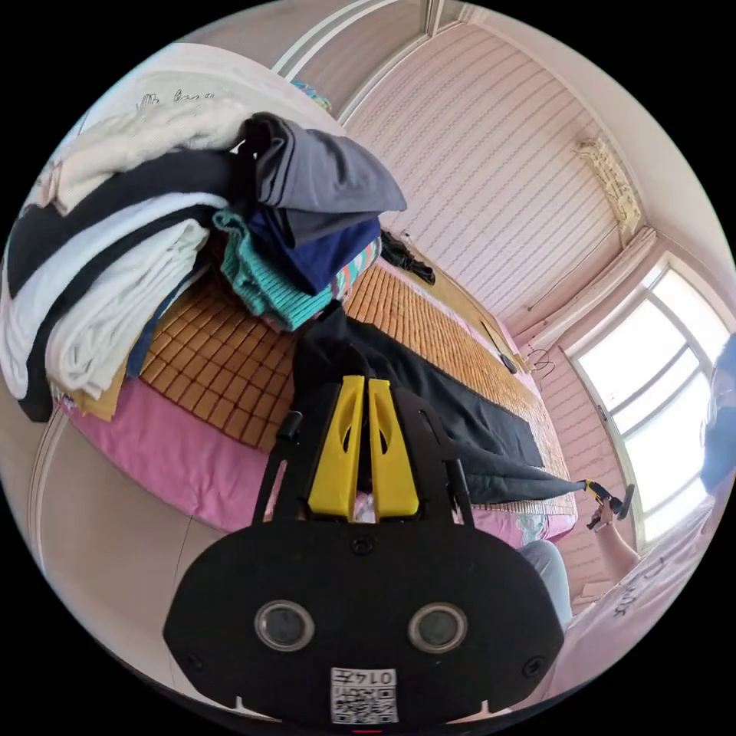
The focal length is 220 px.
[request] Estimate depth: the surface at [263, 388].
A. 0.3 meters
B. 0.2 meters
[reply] A.
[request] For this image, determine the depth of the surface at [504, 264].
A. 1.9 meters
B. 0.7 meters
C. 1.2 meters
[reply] A.
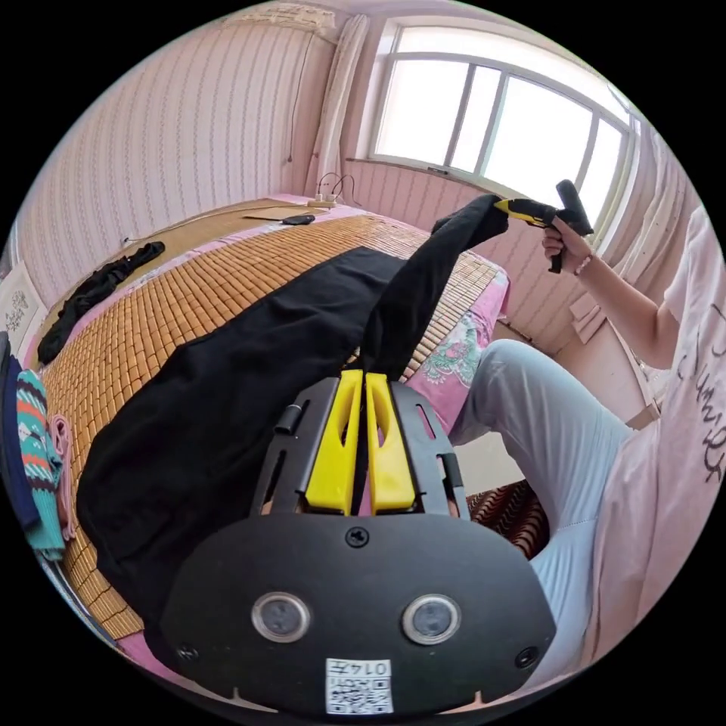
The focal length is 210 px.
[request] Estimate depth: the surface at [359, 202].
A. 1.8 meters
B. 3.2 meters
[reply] A.
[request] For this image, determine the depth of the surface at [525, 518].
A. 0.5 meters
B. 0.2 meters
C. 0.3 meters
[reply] C.
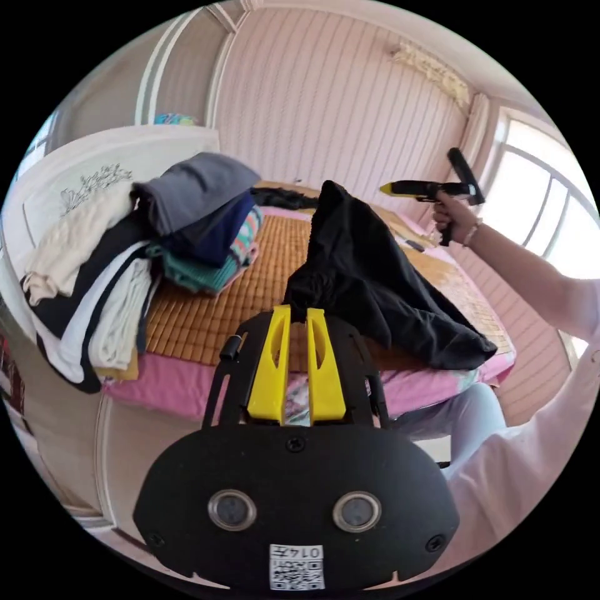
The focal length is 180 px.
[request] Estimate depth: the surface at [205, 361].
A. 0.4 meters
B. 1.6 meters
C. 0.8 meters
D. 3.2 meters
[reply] A.
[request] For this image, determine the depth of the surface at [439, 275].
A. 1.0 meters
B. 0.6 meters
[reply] A.
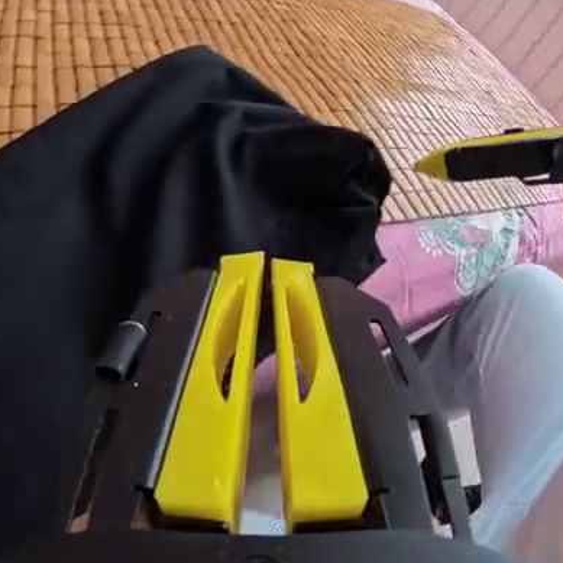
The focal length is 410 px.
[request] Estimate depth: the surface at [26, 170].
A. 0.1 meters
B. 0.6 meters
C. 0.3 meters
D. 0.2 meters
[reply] C.
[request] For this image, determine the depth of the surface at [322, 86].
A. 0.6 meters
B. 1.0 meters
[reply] A.
